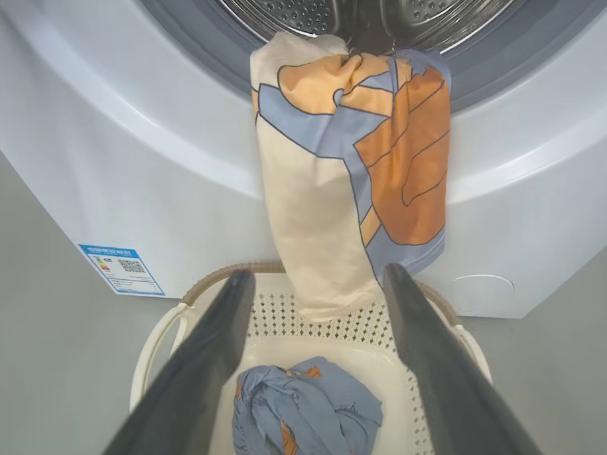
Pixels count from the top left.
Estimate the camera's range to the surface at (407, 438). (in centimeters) 35 cm.
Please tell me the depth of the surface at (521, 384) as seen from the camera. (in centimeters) 40 cm.
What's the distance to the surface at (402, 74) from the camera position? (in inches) 9 in.
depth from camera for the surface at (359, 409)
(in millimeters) 365 mm.
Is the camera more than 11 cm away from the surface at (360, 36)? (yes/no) Yes.
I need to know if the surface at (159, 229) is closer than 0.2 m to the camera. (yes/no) No.
